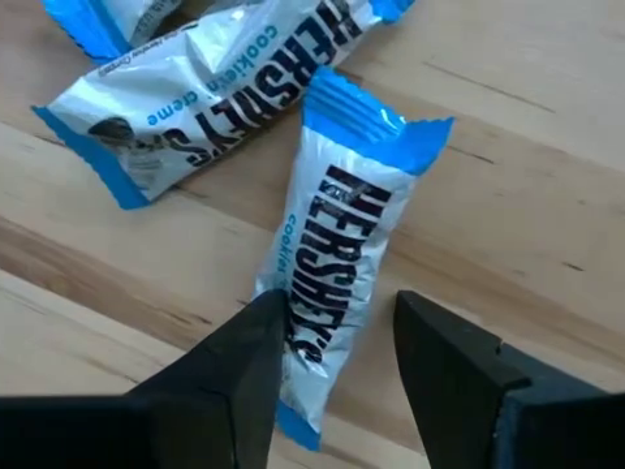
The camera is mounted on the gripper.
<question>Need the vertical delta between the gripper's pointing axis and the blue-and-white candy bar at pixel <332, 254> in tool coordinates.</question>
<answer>up 2cm</answer>
